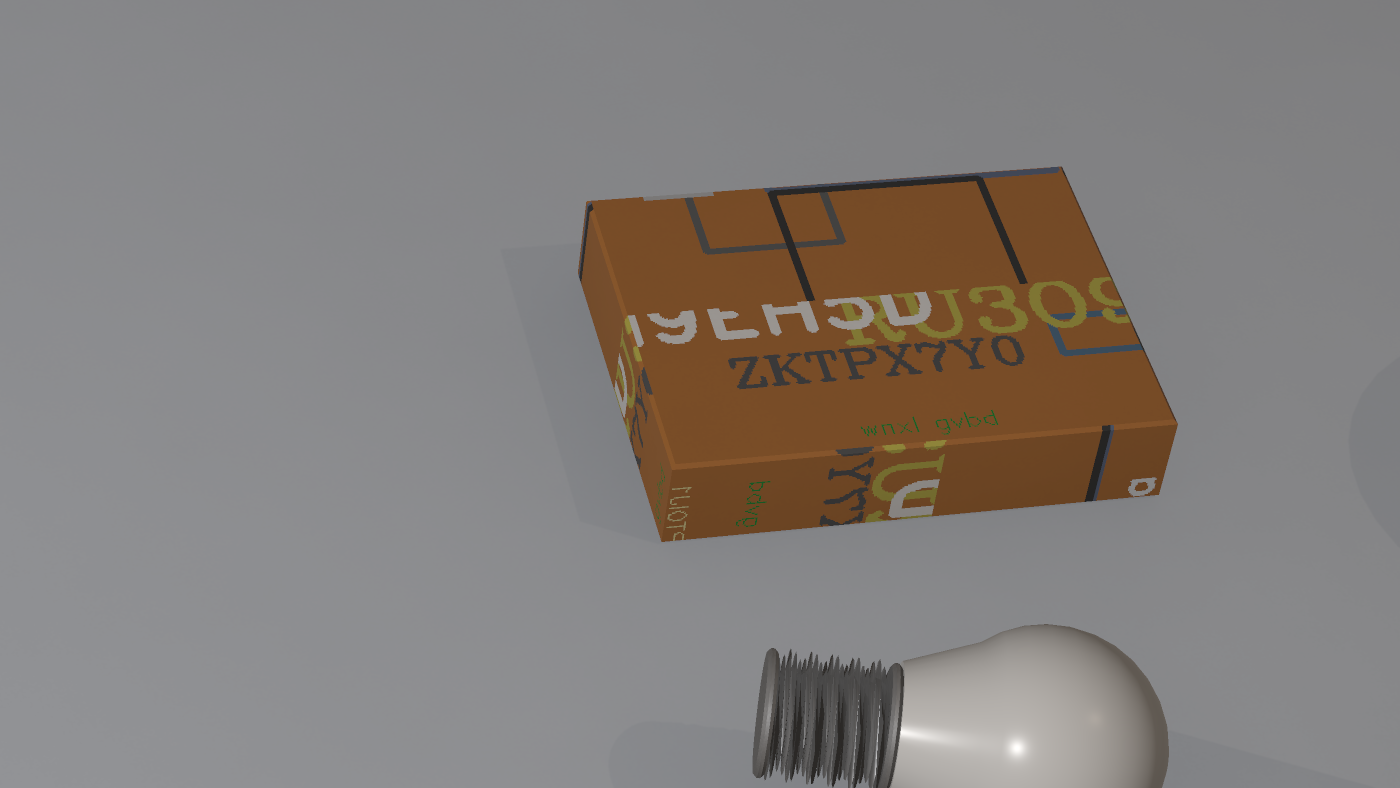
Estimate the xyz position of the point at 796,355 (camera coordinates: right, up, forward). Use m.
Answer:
(0.020, 0.008, 0.825)

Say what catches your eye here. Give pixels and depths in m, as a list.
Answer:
- box (870, 352): 0.828 m

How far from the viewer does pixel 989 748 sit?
28.81 inches

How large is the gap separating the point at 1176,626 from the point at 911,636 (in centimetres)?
5.6

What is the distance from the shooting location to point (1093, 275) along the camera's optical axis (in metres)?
0.85

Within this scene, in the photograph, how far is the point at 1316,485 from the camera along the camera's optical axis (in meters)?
0.85

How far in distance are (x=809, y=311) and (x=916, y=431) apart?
4.0 centimetres

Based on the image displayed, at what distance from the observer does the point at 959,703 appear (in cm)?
73.6

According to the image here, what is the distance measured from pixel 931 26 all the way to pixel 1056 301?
0.409 feet

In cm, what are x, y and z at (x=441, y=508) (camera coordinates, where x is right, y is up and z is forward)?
(-5.4, -2.4, 81.3)

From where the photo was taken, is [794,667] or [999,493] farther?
[999,493]

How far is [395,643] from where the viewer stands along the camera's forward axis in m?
0.78

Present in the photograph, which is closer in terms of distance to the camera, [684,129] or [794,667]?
[794,667]

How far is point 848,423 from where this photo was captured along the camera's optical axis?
0.81m

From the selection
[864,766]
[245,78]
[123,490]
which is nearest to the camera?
[864,766]

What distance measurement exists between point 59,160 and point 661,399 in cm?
16.1

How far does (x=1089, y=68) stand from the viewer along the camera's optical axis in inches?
37.12

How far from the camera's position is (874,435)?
2.656 feet
